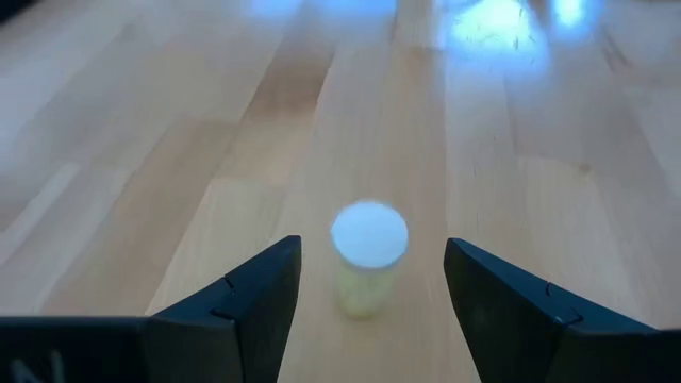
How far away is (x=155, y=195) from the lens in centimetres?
20.0

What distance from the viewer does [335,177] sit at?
0.21 m

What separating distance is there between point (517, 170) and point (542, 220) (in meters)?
0.04

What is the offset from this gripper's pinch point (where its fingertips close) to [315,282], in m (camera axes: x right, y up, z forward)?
(-0.024, -0.025, 0.062)

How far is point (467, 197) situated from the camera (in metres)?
0.21

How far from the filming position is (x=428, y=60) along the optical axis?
28.9cm

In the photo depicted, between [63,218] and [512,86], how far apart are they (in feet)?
1.04

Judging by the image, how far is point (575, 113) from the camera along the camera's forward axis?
0.836 feet

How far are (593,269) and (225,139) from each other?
0.750ft

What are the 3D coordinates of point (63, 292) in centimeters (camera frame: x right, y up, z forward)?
(-13.6, -4.7, 16.5)

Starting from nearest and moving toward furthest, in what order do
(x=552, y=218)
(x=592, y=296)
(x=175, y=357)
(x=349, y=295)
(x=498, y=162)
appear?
(x=175, y=357), (x=349, y=295), (x=592, y=296), (x=552, y=218), (x=498, y=162)

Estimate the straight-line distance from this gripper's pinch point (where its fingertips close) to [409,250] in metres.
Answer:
0.08

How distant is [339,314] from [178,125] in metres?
0.17

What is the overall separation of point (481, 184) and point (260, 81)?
0.18 meters

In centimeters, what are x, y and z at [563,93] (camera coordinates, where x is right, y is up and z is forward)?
(17.3, 8.0, 26.8)

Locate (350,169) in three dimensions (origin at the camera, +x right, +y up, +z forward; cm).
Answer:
(0.4, 1.5, 21.5)

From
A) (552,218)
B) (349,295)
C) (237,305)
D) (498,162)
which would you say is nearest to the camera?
(237,305)

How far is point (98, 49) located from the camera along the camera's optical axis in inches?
11.17

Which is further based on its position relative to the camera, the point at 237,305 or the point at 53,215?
the point at 53,215

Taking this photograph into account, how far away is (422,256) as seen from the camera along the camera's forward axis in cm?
18.2

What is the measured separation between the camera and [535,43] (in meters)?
0.31

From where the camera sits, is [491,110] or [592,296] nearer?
[592,296]

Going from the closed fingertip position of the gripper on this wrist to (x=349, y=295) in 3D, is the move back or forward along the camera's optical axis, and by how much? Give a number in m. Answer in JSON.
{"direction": "forward", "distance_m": 0.041}

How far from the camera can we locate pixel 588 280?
6.95 inches

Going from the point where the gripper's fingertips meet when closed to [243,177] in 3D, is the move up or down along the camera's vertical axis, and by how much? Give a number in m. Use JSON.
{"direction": "up", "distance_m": 0.030}

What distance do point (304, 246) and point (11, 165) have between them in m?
0.19

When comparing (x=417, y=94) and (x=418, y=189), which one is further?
(x=417, y=94)
